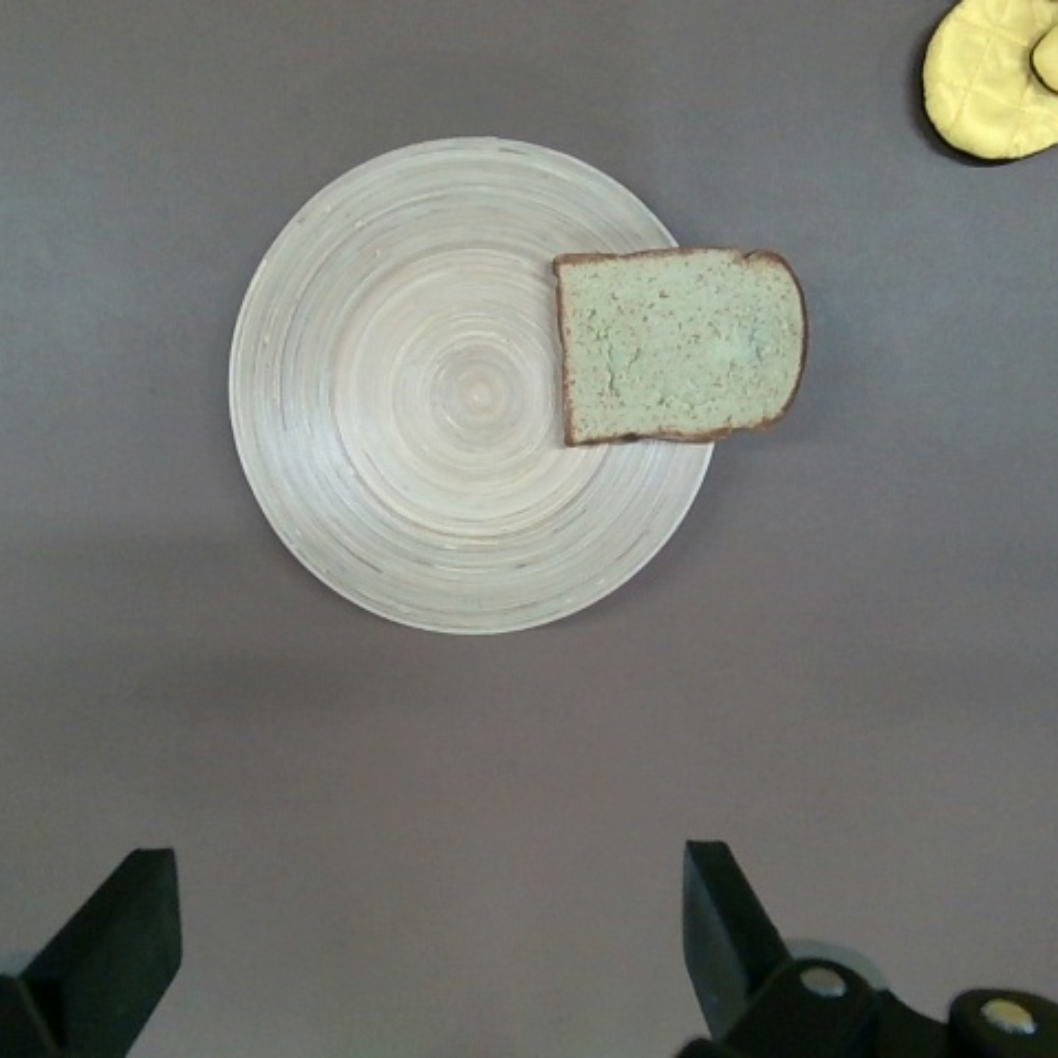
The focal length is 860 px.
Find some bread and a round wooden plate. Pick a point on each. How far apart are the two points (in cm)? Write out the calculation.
Bread: pixel (682, 347), depth ~ 49.6 cm
Round wooden plate: pixel (408, 439), depth ~ 55.7 cm
Difference in the image plane ~ 17.1 cm
Depth difference = 55.7 - 49.6 = 6.1 cm
Total distance = sqrt(difference in the image plane**2 + depth difference**2) = sqrt(17.1**2 + 6.1**2) = 18.2 cm
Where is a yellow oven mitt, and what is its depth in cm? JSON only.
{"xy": [1045, 67], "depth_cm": 49.0}
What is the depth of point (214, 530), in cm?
58.4
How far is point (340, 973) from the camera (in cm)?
63.7
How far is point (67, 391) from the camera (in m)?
0.569
